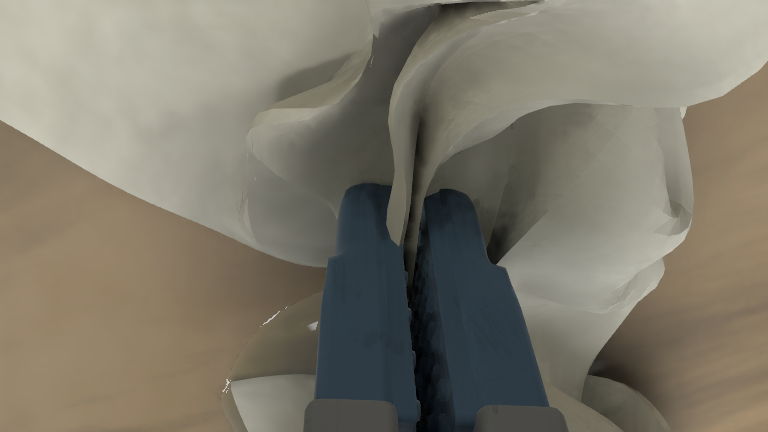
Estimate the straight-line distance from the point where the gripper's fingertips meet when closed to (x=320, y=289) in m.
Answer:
0.023

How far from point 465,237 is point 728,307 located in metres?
0.088

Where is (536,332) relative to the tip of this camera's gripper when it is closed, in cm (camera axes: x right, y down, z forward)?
(3.4, 1.9, 1.6)

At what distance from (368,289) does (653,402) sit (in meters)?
0.124

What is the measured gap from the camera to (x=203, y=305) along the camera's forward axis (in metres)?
0.146

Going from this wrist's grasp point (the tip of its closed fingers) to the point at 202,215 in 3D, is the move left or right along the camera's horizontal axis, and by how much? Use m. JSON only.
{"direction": "left", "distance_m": 0.040}

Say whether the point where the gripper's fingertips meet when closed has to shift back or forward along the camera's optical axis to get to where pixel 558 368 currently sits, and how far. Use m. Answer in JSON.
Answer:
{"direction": "forward", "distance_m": 0.023}

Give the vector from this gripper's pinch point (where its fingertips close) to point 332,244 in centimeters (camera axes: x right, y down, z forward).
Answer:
(-1.4, -0.3, 0.1)

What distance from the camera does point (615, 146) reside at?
0.095 m

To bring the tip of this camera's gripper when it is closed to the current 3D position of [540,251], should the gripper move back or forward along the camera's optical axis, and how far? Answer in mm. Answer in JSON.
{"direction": "back", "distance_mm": 21}

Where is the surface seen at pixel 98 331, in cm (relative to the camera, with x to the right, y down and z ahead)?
(-6.9, 2.8, 15.0)

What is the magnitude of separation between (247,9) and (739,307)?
5.39 inches

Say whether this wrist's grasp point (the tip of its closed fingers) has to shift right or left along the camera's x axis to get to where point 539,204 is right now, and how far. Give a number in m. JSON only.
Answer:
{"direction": "right", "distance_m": 0.024}

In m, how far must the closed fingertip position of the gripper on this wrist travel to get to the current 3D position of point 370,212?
0.024

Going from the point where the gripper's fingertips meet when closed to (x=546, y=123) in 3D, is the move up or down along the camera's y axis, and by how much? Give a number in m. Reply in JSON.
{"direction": "up", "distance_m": 0.024}

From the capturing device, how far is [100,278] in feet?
0.456

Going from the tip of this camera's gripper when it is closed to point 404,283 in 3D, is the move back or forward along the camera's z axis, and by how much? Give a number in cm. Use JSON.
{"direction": "back", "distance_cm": 3.3}

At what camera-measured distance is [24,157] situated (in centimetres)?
11.9

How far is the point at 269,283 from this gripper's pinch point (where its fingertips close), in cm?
3.2

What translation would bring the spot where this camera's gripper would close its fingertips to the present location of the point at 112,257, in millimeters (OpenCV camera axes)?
(-62, 0, 4)
